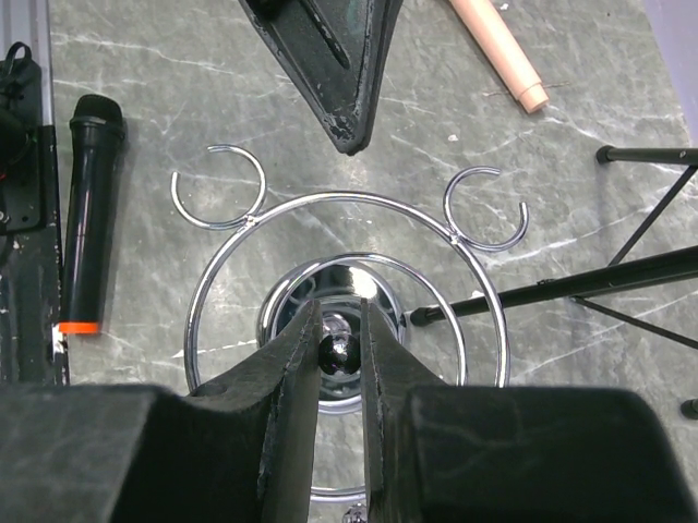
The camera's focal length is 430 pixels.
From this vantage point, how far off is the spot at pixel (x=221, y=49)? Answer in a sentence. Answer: From where the picture was taken, the spot at pixel (x=221, y=49) is about 49.3 centimeters away.
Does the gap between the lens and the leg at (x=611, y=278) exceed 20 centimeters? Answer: yes
